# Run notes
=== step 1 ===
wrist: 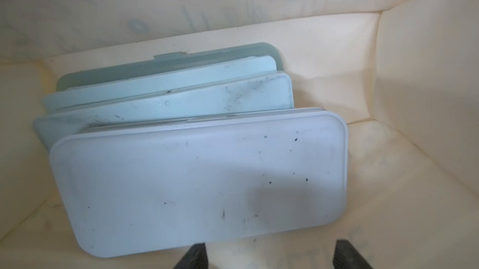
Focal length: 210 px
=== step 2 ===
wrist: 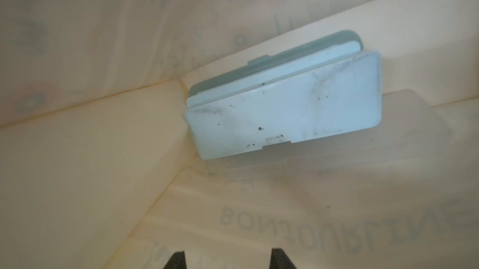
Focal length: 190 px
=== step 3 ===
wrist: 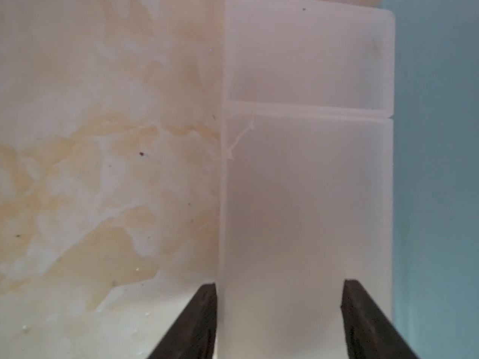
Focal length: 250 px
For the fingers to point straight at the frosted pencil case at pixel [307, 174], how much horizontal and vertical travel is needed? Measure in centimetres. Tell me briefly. I'd say 1.3 centimeters right and 3.2 centimeters up.
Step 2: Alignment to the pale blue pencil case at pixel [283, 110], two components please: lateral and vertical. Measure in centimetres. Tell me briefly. Correction is 5.8 centimeters right and 4.4 centimeters up.
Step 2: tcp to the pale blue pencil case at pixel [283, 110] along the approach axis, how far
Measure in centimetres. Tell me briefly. It's 13.2 centimeters.
